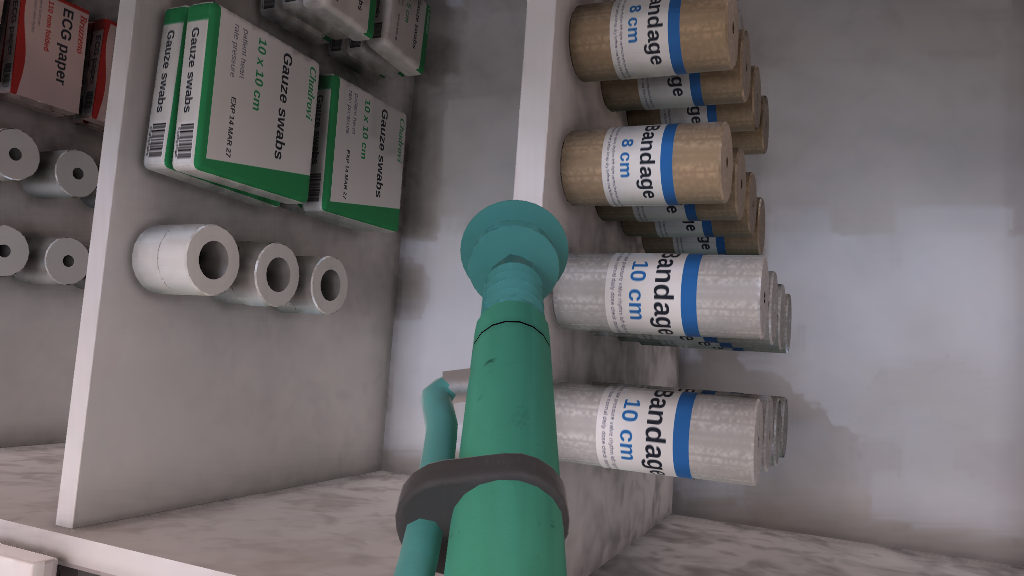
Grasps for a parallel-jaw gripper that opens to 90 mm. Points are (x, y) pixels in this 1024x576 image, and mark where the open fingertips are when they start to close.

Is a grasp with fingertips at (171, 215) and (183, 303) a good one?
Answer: Yes

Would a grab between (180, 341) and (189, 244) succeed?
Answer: No

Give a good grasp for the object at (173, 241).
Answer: [[178, 209], [178, 309]]

